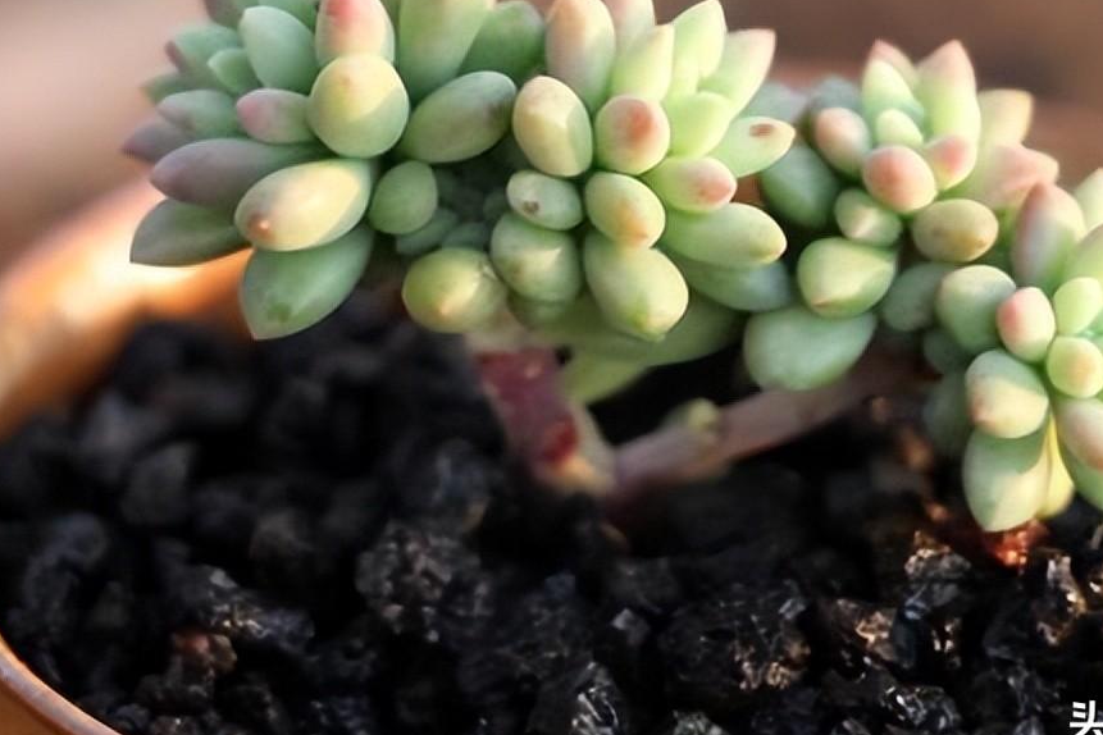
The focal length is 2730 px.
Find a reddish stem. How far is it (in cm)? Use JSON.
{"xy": [746, 429], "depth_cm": 19.5}
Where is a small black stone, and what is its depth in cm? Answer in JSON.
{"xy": [735, 648], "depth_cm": 18.1}
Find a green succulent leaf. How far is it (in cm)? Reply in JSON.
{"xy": [305, 204], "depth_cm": 16.8}
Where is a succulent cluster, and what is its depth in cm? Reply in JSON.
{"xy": [671, 202], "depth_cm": 17.3}
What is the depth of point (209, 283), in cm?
22.9
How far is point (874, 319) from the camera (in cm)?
18.1
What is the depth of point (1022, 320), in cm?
17.2
